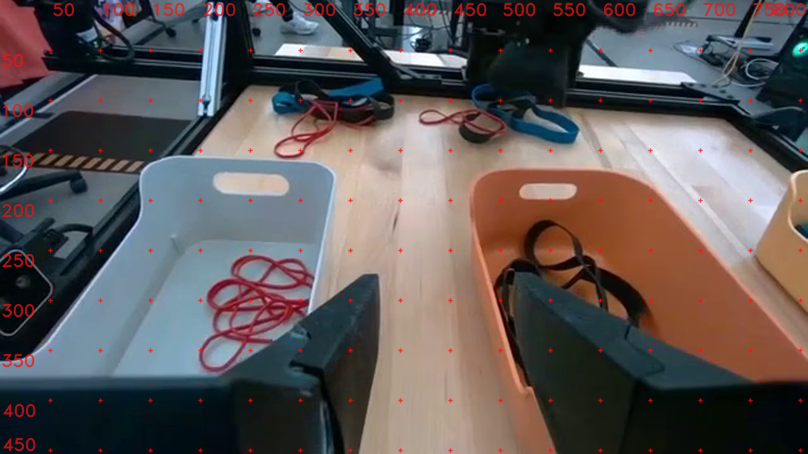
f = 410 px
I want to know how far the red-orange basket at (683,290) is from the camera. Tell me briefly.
Roughly 27.4cm from the viewpoint.
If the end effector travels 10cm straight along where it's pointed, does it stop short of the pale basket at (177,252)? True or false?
True.
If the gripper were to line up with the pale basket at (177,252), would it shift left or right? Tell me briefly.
For the pale basket at (177,252), it's left.
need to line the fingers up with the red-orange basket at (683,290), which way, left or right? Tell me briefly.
Right, that's it.
